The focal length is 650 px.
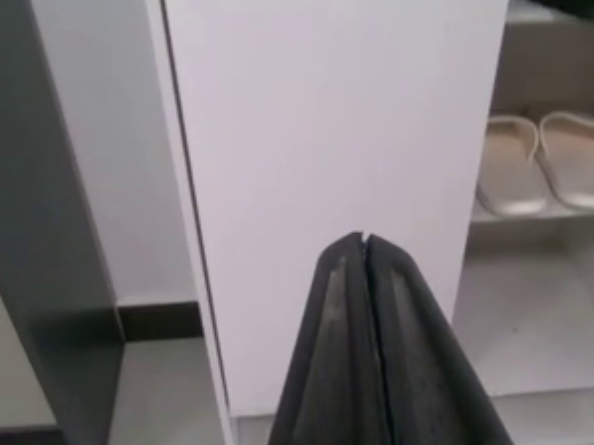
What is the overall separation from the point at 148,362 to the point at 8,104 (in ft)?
1.510

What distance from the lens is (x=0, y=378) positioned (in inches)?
25.89

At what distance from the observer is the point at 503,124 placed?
0.756m

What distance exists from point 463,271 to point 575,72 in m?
0.285

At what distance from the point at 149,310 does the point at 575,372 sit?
1.953 feet

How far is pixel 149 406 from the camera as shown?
0.910m

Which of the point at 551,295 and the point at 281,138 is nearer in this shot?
the point at 281,138

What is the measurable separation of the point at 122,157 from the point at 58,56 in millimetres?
139

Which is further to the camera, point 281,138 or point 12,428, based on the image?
point 12,428

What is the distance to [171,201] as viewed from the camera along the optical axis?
87.0cm

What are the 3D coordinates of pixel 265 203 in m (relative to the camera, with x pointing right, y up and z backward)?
(-0.027, 0.015, -0.554)

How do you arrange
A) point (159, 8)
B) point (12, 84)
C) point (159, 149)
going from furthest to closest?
point (159, 149), point (12, 84), point (159, 8)

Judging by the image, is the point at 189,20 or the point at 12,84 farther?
the point at 12,84

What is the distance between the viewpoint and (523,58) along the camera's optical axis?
0.801 metres

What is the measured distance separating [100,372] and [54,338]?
0.179 meters

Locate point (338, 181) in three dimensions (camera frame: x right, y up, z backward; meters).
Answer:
(0.034, 0.032, -0.550)

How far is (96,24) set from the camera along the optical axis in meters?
0.739

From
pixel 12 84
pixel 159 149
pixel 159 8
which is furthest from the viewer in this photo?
pixel 159 149

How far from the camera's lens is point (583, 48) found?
0.803m

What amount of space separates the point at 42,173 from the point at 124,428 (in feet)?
1.243

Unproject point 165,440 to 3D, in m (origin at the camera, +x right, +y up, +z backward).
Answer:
(-0.179, -0.295, -0.868)

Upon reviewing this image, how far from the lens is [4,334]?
61.9 centimetres

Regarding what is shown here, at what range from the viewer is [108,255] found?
92.0cm
